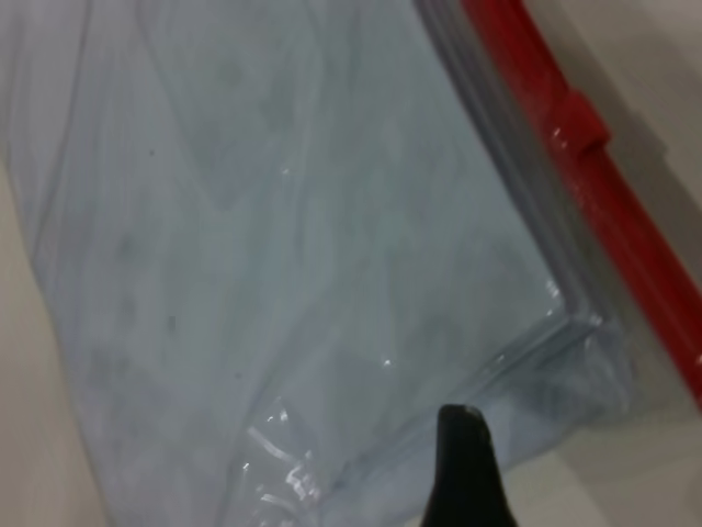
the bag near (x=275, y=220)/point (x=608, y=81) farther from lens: bag near (x=275, y=220)
